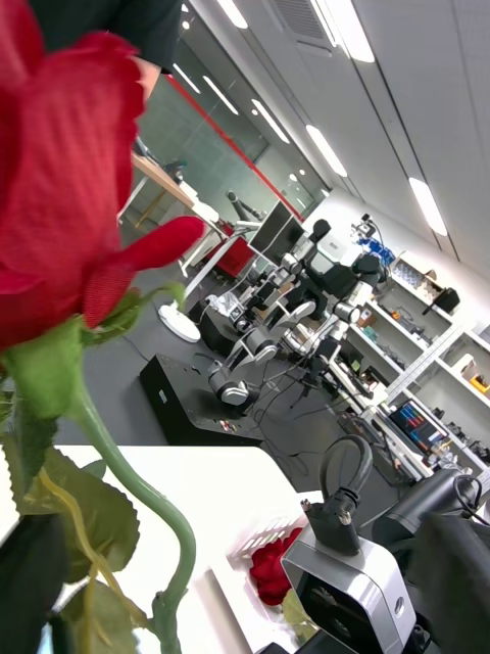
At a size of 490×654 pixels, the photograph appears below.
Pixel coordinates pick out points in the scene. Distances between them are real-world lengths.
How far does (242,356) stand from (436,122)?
10.035ft

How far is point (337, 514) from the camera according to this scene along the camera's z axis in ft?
0.504

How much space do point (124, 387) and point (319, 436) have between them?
220.5 centimetres

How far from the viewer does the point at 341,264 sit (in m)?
2.260

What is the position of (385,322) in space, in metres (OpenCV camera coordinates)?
(2.041, -0.070, 5.728)

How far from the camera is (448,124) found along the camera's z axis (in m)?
3.635

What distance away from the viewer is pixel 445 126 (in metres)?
3.688

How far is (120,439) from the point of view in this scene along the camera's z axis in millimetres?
1933

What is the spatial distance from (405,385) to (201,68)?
515.7cm

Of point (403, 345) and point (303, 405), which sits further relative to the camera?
point (403, 345)

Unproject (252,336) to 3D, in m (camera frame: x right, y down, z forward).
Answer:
(0.059, 0.056, 2.401)

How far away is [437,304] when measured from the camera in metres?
5.334

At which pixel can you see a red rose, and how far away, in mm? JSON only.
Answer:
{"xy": [271, 572], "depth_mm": 574}

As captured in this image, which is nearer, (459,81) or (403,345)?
(459,81)

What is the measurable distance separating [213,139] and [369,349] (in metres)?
3.823

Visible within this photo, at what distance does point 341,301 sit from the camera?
2.169 meters

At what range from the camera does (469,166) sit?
12.976ft

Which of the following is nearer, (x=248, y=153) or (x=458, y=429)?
(x=458, y=429)
